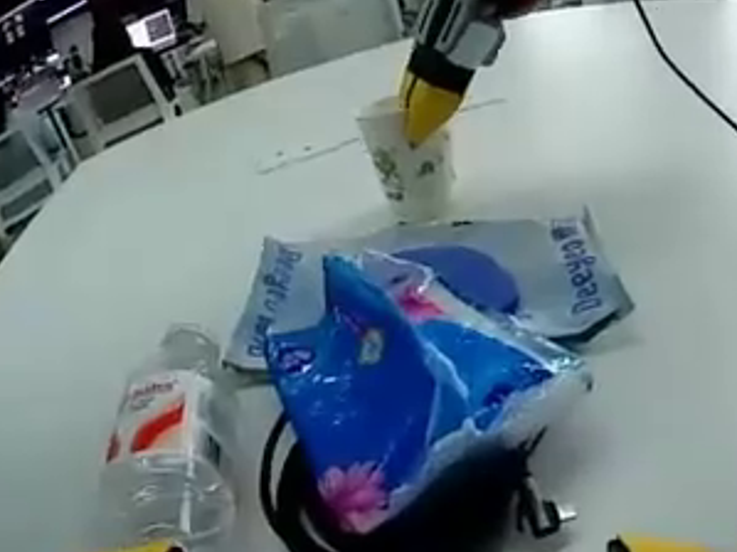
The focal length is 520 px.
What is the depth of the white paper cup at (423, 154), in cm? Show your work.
Real span ≈ 5.4 cm
Opposite edges: (376, 170), (449, 146)
Span in pixels = sqrt((449 - 376)^2 + (170 - 146)^2) = 77 px
Distance from the camera = focal length * real span / span in pixels = 520 * 5.4 / 77 = 36.5 cm
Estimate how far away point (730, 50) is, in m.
0.617
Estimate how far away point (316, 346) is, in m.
0.253
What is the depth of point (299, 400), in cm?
23.0
